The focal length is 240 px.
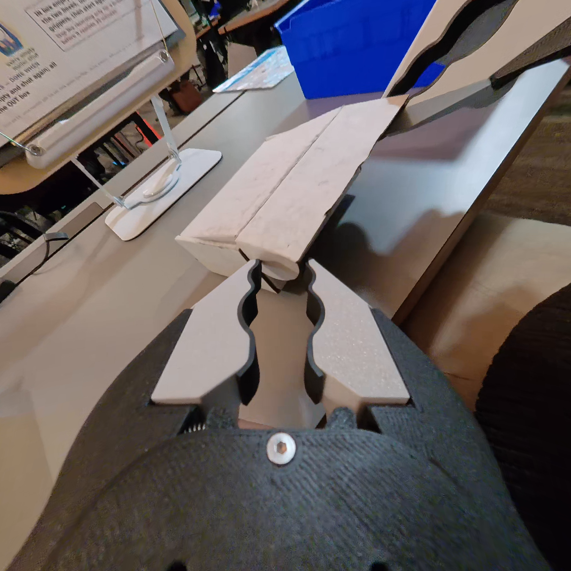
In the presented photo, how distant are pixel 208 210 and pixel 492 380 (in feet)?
0.763

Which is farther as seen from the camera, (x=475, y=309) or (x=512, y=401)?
(x=475, y=309)

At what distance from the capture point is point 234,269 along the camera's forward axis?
209 millimetres

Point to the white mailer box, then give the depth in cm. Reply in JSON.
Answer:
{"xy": [278, 197], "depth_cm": 16.8}

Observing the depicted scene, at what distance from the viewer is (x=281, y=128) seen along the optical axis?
1.300ft

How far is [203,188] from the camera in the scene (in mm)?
383

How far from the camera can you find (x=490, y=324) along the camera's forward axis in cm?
19.4

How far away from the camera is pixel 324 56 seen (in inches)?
13.51

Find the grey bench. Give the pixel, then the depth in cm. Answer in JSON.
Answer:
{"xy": [77, 309], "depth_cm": 32.4}

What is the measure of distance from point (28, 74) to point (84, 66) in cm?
5.4

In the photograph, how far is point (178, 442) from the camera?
2.00 inches

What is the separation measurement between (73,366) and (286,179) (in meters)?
0.296

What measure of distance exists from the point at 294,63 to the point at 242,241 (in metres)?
0.392

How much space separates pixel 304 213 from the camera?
147 millimetres

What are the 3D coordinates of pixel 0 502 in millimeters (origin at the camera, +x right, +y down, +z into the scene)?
(-236, 179, 198)

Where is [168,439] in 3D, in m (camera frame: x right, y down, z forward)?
(-0.027, 0.035, 0.055)

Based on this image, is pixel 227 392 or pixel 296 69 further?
pixel 296 69

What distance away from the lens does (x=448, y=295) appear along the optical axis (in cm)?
22.3

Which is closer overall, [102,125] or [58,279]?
[102,125]
